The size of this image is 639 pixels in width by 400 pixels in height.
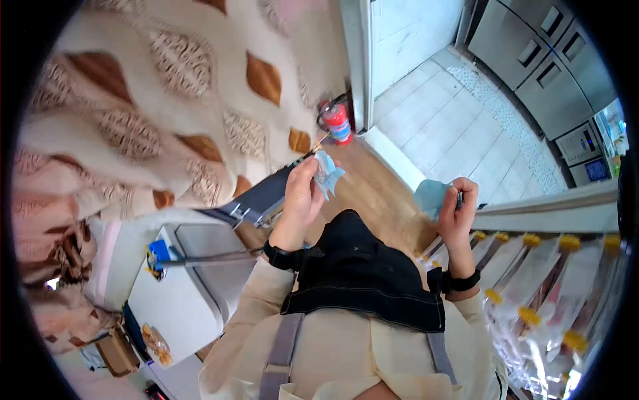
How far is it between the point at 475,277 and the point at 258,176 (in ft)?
2.696

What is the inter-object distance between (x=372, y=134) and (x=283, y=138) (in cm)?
83.6

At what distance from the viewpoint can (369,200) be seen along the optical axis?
1.311 metres

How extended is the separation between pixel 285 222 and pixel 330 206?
1109mm

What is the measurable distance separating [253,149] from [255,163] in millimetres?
70

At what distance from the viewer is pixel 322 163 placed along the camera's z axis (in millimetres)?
280

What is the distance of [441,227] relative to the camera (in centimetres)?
27.9

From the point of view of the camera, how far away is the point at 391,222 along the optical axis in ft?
4.125

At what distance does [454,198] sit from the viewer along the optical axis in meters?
0.249

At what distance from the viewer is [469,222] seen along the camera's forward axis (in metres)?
0.253

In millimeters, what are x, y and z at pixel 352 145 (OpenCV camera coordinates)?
(202, -387, 1352)

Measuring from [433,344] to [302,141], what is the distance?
810mm

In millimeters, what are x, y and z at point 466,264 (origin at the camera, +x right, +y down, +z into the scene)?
(246, 108, 275)

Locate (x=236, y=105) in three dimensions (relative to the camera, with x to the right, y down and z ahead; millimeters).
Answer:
(-265, -294, 535)

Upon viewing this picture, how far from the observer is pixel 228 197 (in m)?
0.740

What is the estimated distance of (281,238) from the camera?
12.92 inches

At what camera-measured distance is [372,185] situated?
1.289 m
